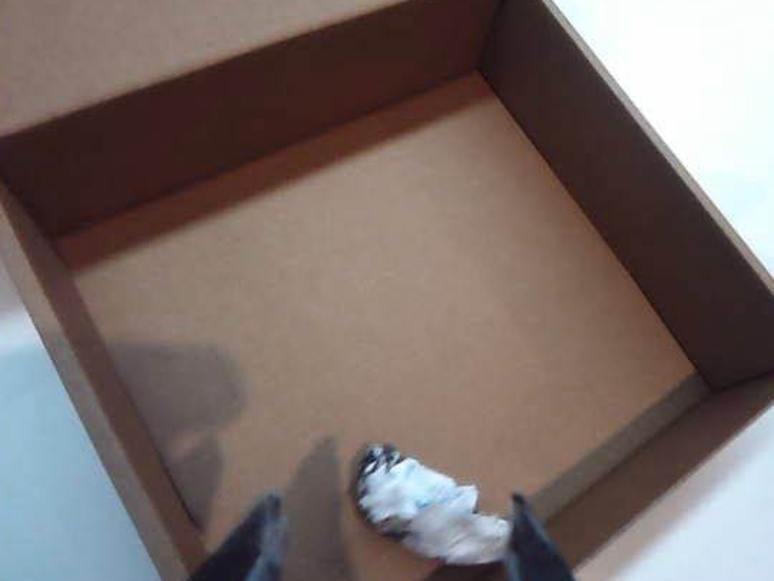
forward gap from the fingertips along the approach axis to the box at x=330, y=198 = 18.2 cm
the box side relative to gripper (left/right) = left
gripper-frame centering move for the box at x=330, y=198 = left: 4.6 cm / down: 3.0 cm
